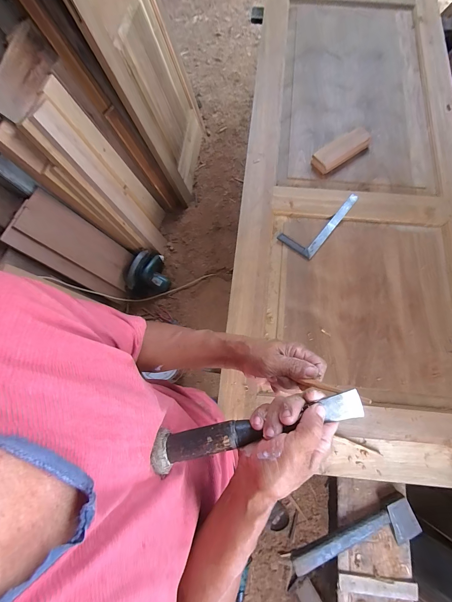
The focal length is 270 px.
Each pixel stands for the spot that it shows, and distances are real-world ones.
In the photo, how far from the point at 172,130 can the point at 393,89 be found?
1.13 meters

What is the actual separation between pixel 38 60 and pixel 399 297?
1561 millimetres

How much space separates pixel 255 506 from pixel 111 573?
13.6 centimetres

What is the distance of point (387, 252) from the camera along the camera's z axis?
2.779 feet

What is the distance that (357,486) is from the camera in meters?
0.66

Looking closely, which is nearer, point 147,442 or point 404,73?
point 147,442

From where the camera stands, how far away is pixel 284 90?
1177mm

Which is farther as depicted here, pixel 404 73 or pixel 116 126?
pixel 116 126

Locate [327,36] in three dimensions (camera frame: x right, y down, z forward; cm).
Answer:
(46.5, -116.1, 127.5)

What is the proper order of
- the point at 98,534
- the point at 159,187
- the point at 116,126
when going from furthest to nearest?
the point at 159,187 > the point at 116,126 > the point at 98,534

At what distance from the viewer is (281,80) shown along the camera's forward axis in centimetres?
119.8

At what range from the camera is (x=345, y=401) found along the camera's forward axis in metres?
0.28

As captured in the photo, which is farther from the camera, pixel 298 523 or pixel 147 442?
pixel 298 523

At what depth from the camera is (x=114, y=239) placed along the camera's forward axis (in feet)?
5.08

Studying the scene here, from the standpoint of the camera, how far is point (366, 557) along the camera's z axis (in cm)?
59.2

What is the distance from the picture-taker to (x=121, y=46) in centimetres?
126.7

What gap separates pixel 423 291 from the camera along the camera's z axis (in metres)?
0.78

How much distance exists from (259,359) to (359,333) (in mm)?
530

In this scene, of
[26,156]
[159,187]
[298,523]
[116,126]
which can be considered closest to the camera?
[298,523]

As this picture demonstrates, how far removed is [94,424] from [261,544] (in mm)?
1296

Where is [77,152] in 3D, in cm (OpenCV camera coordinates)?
(-59.5, -59.2, 122.8)

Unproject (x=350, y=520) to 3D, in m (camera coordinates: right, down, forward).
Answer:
(0.330, 0.580, 0.621)

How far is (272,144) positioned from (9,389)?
1.11m
